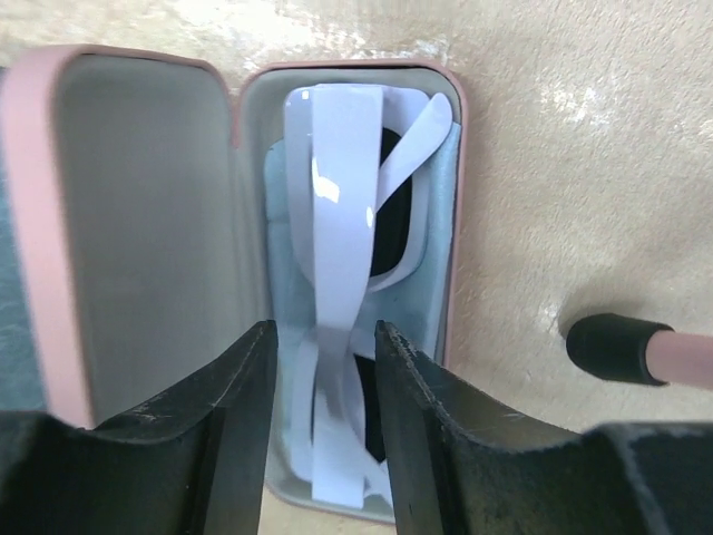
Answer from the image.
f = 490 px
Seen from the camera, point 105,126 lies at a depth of 99 mm.
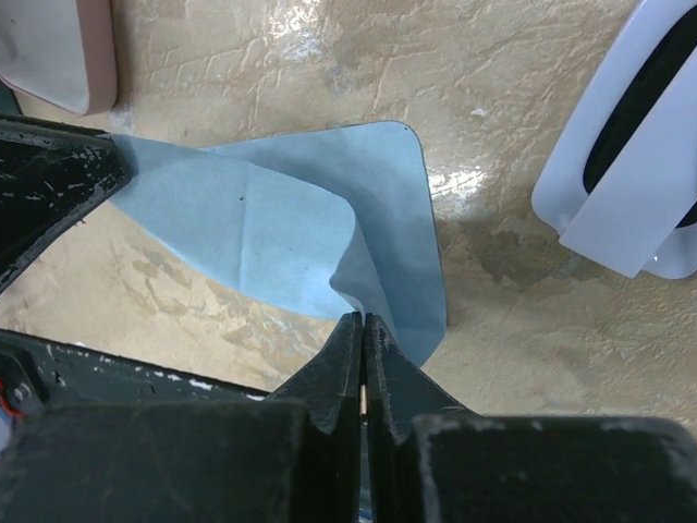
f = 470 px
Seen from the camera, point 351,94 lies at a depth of 148 mm.
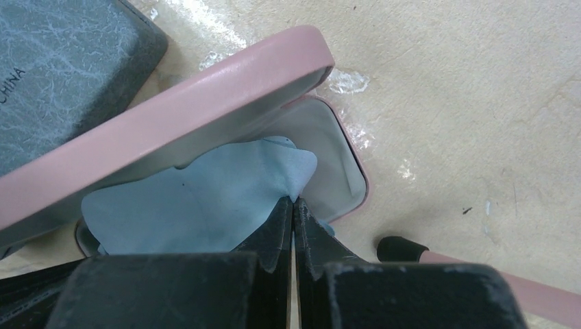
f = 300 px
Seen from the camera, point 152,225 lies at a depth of 160 mm.
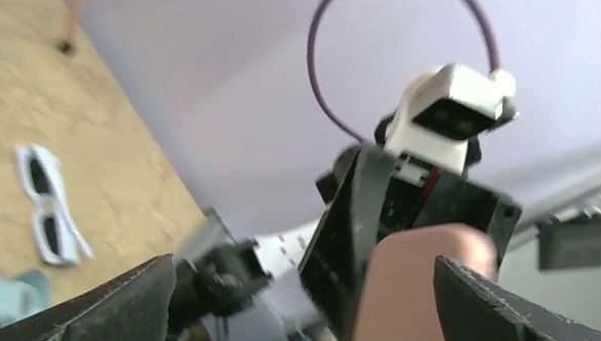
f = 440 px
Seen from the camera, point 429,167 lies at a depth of 286 mm.
